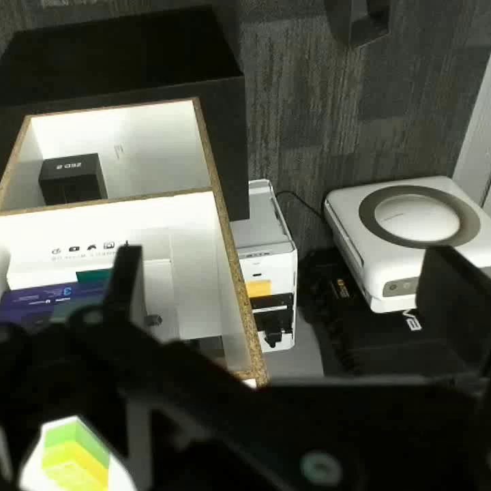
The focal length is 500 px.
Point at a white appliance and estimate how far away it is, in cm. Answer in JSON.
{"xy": [391, 219], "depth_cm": 156.2}
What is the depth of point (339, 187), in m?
1.741
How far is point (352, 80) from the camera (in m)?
1.512
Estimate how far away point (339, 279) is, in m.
1.741
